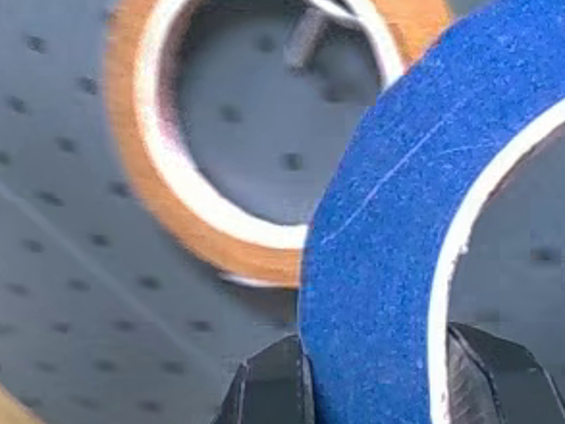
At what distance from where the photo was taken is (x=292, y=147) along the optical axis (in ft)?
0.658

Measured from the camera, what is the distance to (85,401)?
0.985ft

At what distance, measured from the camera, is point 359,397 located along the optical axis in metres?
0.087

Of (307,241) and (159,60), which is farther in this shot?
(159,60)

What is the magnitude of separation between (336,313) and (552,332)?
90mm

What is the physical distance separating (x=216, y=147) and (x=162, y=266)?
5.3 centimetres

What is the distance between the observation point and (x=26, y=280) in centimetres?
29.1

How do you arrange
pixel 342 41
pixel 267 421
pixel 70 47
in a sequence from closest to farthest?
1. pixel 267 421
2. pixel 342 41
3. pixel 70 47

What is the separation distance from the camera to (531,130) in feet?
0.310

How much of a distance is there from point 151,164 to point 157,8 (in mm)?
45

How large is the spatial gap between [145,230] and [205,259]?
2.9cm

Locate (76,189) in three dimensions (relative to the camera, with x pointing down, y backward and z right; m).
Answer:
(-0.007, -0.256, -0.068)

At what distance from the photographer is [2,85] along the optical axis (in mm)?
256

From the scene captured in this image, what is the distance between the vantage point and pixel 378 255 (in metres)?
0.094

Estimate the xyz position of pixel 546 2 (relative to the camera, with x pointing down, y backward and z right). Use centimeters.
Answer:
(-2.6, -9.8, 3.4)

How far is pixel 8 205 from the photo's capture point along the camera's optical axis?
0.279 m

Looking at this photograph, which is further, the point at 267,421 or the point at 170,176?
the point at 170,176

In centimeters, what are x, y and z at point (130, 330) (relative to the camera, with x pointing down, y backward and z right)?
(4.3, -27.0, -5.4)

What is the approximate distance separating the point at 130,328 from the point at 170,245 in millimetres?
47

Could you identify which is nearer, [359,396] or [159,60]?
[359,396]

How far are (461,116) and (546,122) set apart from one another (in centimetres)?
1.0

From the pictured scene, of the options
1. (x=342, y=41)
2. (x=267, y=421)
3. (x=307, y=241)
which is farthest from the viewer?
(x=342, y=41)

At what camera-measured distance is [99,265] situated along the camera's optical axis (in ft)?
0.867
